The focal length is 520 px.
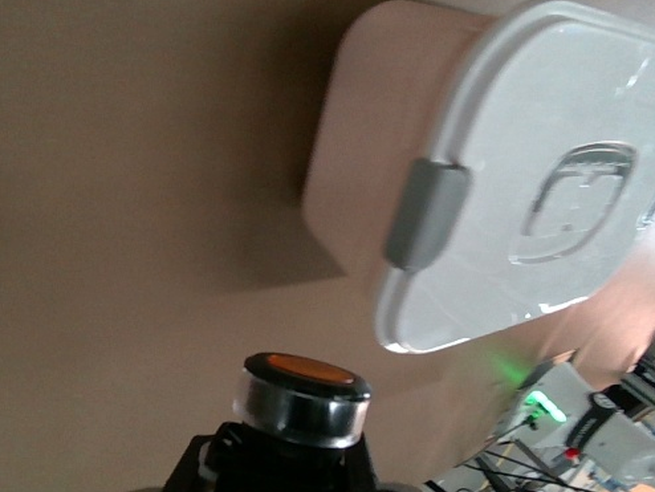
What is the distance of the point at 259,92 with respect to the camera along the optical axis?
360mm

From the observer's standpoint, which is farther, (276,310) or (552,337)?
(552,337)

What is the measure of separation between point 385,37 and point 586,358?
1.17 m

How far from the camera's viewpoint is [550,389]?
1060 millimetres

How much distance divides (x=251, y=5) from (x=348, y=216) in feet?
0.49

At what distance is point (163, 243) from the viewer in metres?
0.38

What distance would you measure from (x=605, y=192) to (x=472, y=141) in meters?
0.19

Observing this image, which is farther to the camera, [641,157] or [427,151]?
[641,157]

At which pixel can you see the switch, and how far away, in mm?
(296, 435), 128 mm

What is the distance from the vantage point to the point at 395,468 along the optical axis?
2.947 ft

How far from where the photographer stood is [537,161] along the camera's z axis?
31.9 centimetres

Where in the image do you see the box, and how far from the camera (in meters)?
(520, 194), 0.328 meters

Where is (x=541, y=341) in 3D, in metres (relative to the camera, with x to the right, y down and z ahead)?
(0.410, 0.184, 0.988)

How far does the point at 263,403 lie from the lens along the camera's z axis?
0.435 ft

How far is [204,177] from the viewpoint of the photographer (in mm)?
369

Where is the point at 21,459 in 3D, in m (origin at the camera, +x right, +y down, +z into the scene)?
(-0.249, 0.174, 0.401)

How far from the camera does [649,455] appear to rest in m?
0.95

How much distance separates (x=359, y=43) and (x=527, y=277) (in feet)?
0.71

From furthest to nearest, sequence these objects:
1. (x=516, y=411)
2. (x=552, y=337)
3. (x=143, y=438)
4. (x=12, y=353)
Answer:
(x=516, y=411) → (x=552, y=337) → (x=143, y=438) → (x=12, y=353)
